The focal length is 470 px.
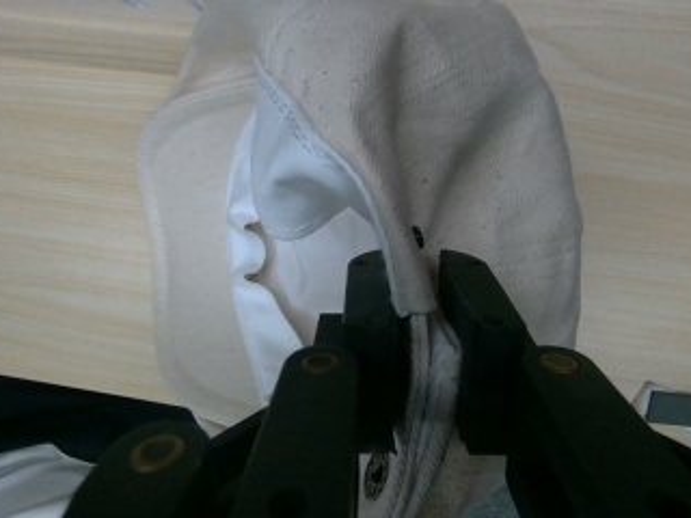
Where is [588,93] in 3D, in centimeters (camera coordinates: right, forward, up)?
(12.9, 24.1, 8.8)

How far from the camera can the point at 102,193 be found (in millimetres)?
299

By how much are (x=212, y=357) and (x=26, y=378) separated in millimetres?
155

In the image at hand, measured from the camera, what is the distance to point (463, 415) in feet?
0.267

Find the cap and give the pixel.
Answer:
[435, 141]

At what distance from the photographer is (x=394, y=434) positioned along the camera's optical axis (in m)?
0.085

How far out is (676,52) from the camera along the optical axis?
0.752 feet

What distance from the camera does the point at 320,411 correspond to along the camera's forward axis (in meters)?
0.063

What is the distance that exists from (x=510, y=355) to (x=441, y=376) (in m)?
0.014

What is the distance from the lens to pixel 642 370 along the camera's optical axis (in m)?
0.272

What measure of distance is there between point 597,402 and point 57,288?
344 millimetres

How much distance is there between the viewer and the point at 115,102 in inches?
11.27

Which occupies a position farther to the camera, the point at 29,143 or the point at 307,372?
the point at 29,143

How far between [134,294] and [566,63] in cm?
28.9

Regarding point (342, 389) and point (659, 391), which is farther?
point (659, 391)

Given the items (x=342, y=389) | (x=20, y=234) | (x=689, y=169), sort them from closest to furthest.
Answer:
(x=342, y=389)
(x=689, y=169)
(x=20, y=234)

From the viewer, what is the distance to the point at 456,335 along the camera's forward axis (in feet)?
0.278

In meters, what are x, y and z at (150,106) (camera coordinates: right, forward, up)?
(-0.114, 0.282, 0.090)
